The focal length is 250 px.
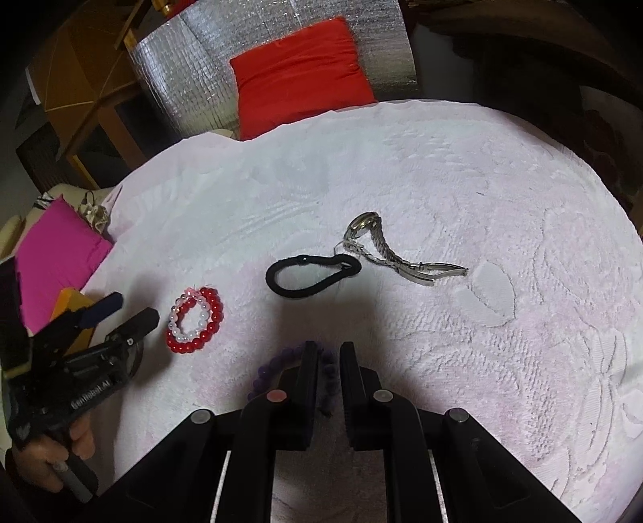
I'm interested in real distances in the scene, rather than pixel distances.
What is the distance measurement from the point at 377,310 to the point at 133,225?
0.660 m

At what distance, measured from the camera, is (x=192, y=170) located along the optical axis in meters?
0.428

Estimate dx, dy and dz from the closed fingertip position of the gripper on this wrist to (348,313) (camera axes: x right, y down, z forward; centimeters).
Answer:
(1.3, -1.7, 2.6)

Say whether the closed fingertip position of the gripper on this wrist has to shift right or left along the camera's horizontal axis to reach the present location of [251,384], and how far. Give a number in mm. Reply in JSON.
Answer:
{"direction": "left", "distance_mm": 48}

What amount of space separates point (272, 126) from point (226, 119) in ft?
1.304

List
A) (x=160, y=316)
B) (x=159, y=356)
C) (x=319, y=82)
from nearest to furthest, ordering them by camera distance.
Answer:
(x=159, y=356)
(x=160, y=316)
(x=319, y=82)

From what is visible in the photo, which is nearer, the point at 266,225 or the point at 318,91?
the point at 266,225

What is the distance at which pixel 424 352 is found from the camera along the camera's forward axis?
0.128 m

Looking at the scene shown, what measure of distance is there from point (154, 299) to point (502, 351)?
1.045 feet

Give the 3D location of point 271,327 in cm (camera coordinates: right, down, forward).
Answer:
(-3.7, 3.0, 16.4)

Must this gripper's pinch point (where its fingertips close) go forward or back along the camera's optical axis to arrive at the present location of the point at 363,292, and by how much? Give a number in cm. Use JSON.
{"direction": "forward", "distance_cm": 3.2}

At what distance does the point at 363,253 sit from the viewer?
0.177 metres

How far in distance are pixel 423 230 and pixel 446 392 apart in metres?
0.119

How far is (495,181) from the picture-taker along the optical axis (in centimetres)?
18.5

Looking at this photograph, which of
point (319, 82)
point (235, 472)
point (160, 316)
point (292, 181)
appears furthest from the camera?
point (319, 82)

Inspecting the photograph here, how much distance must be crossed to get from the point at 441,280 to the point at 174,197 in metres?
0.497

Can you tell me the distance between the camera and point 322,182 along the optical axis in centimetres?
24.9

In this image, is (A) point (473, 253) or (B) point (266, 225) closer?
(A) point (473, 253)

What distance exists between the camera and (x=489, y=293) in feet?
0.440

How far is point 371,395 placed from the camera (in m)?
0.077

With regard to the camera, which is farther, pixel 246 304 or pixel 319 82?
pixel 319 82

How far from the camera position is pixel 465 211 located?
0.575ft

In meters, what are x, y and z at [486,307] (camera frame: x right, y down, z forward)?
(0.100, 0.015, 0.130)

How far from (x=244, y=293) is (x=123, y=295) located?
0.795 feet

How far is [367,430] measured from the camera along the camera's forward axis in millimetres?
66

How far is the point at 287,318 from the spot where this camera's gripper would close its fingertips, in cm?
4.7

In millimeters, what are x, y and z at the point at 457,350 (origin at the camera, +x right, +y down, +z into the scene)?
(75, 38, 123)
